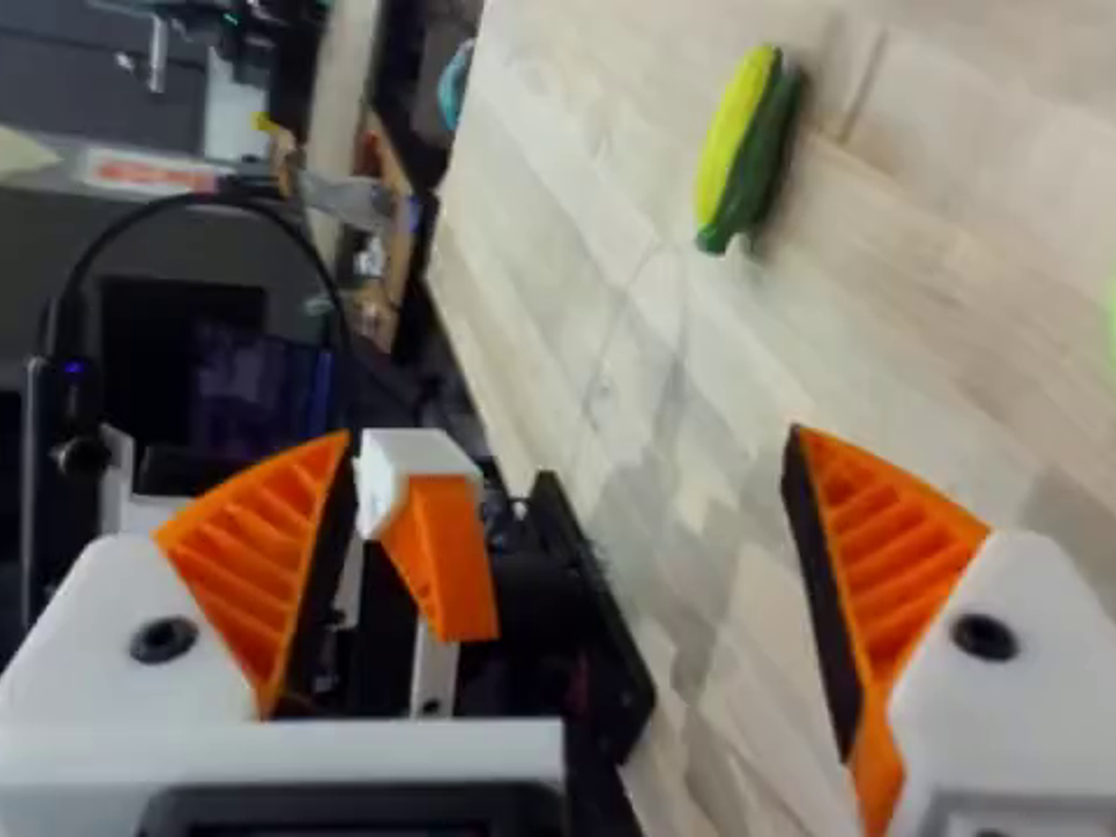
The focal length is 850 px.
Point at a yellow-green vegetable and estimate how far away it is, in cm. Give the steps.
Position in the image: (745, 140)
Edge pixels: (707, 139), (785, 163)
Apparent span = sqrt((785 - 707)^2 + (163 - 139)^2) = 82 px
True span ≈ 3.8 cm
Depth = focal length * true span / apparent span = 850 * 3.8 / 82 = 39.4 cm
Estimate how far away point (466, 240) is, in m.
0.82
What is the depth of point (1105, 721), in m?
0.09
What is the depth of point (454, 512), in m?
0.28
